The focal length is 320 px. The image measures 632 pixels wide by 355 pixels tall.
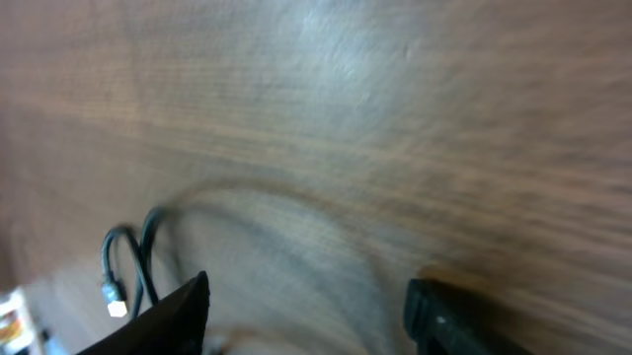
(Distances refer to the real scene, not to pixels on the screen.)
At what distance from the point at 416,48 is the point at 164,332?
0.088 metres

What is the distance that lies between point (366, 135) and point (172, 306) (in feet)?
0.219

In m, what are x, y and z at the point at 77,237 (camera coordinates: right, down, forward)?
(-0.225, 0.058, 0.303)

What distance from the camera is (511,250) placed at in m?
0.078

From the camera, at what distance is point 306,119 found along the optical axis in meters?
0.105

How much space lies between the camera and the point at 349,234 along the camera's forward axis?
10.6 centimetres

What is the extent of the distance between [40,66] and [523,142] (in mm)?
326

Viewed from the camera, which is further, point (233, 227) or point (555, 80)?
point (233, 227)

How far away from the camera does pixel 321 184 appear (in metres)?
0.108

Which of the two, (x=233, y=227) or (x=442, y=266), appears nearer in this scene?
(x=442, y=266)

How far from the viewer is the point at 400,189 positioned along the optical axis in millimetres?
91

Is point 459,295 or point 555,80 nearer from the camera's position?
point 555,80

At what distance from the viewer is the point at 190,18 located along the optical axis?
128 mm

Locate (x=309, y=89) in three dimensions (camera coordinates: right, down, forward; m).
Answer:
(-0.001, -0.028, 0.102)

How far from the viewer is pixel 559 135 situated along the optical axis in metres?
0.067

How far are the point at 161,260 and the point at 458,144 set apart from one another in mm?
188

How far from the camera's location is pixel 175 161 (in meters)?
0.161

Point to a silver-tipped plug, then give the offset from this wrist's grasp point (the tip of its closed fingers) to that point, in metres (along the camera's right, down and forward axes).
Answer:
[116,302], offset (-0.162, 0.069, 0.166)
